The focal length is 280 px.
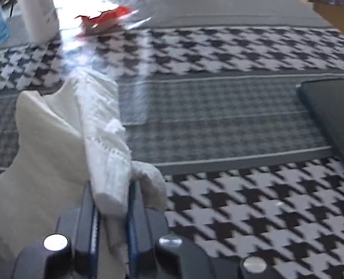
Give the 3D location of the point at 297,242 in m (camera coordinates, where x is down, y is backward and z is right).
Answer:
(0.066, -0.159, 0.084)

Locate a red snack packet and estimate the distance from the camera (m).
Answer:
[106, 18], 0.346 m

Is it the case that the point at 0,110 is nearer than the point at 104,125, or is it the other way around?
the point at 104,125

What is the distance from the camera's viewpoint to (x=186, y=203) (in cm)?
18.1

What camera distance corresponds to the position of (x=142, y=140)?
219 mm

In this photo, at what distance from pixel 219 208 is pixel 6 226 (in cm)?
13.0

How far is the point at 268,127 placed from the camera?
229mm

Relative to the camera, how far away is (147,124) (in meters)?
0.23

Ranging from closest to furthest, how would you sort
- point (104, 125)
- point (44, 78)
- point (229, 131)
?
1. point (104, 125)
2. point (229, 131)
3. point (44, 78)

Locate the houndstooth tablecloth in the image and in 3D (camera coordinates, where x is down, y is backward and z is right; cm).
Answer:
(246, 217), at (5.1, -17.3, 5.0)

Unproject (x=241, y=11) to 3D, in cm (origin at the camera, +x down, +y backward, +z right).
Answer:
(-20.1, -40.6, 12.2)

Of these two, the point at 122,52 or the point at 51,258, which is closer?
the point at 51,258

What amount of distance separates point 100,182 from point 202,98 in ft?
0.57

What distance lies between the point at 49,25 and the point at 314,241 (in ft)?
1.29

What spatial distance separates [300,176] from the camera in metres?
0.19

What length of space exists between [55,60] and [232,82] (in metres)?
0.21

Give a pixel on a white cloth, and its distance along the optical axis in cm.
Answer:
(66, 144), 12.5 cm

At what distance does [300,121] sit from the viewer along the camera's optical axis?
0.23 m

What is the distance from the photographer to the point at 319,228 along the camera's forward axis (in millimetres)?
164

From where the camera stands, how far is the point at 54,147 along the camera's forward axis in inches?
5.03
